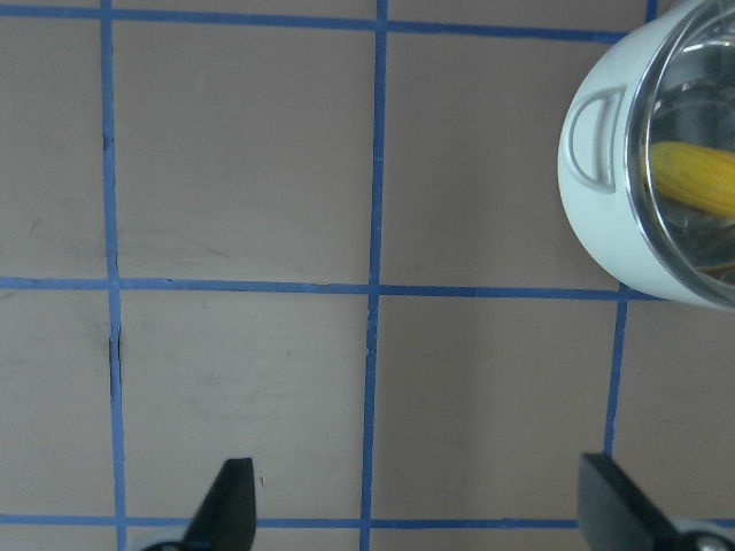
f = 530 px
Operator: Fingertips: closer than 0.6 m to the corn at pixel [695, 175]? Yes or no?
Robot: yes
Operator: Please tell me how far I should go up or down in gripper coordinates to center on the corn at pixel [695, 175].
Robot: 0.110 m up
